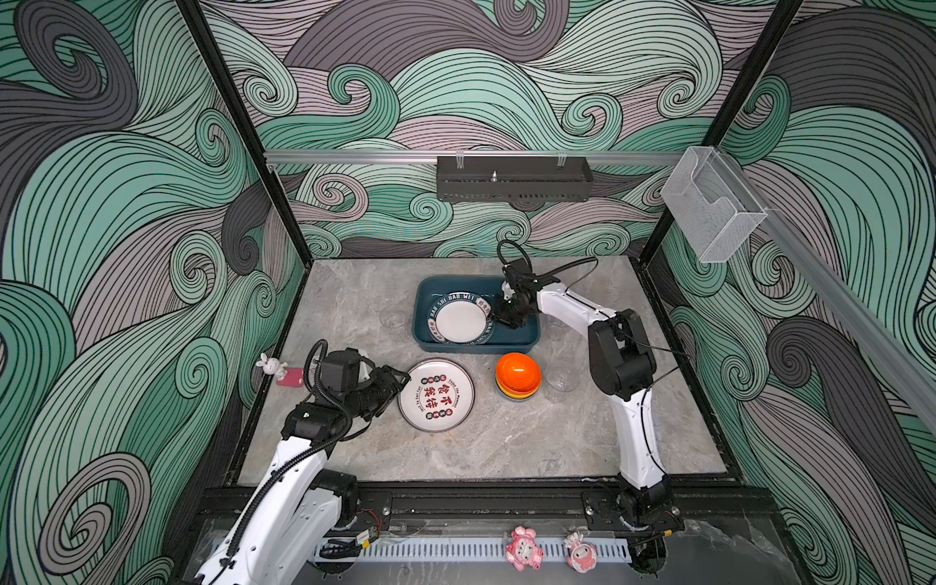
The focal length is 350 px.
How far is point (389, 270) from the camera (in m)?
1.225
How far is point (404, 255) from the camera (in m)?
1.267
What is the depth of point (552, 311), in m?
0.735
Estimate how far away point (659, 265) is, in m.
1.219
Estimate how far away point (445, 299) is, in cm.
109.1
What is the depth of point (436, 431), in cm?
85.3
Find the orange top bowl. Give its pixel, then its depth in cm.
(517, 373), 91.7 cm
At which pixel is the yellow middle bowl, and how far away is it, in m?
(508, 393), 0.867 m
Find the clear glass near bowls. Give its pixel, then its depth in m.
(561, 381), 0.939 m
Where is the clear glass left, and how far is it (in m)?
(391, 316), 1.048 m
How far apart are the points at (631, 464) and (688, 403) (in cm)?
37.5
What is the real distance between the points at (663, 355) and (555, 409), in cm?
36.4
